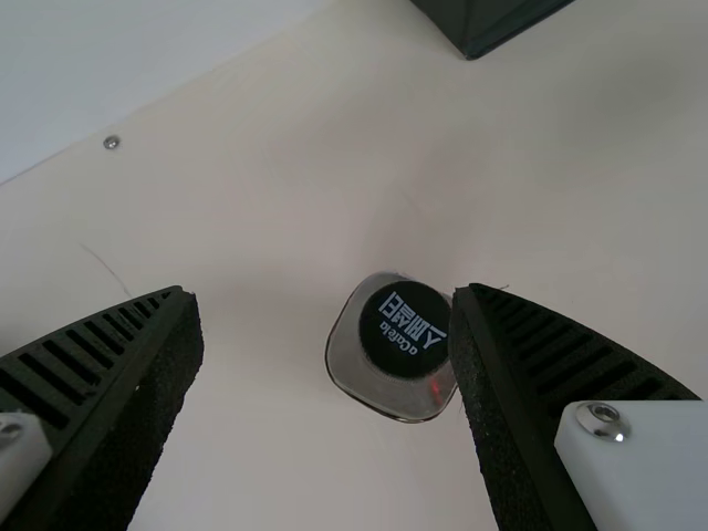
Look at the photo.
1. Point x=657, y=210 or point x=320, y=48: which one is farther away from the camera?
point x=320, y=48
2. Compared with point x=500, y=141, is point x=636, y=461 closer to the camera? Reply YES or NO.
YES
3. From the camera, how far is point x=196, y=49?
around 38.4cm
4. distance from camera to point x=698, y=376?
around 31.4cm
